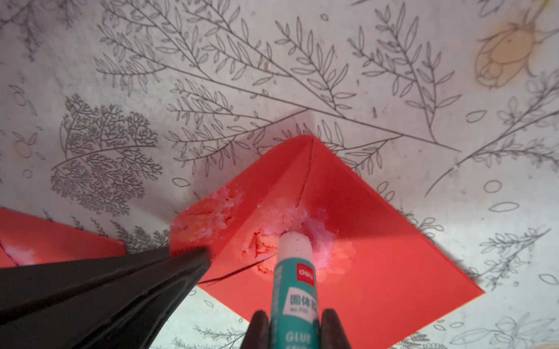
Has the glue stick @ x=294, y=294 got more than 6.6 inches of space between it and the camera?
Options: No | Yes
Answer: No
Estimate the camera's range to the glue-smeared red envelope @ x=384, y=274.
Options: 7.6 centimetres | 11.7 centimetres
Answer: 11.7 centimetres
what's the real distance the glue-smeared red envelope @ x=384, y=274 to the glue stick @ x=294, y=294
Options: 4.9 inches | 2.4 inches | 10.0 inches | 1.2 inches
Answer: 2.4 inches
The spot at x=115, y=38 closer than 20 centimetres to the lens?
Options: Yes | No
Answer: Yes
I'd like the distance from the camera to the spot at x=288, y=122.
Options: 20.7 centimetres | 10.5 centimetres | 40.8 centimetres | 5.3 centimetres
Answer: 10.5 centimetres
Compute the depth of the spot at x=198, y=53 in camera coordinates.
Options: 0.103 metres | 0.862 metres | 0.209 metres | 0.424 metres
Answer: 0.103 metres
